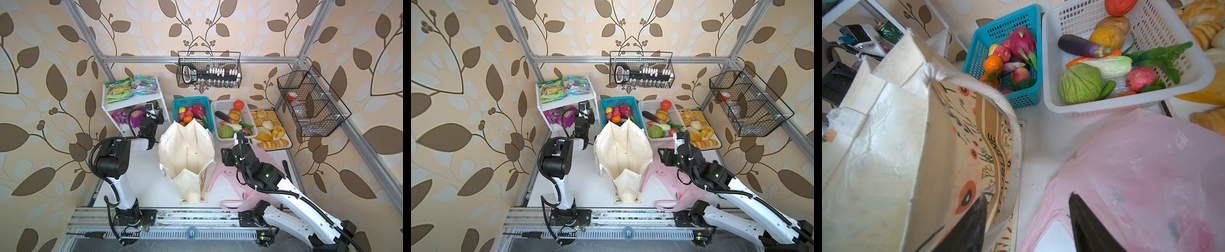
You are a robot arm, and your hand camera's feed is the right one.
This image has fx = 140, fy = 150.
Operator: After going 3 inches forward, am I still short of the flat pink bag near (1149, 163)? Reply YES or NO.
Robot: YES
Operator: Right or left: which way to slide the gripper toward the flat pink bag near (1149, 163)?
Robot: right
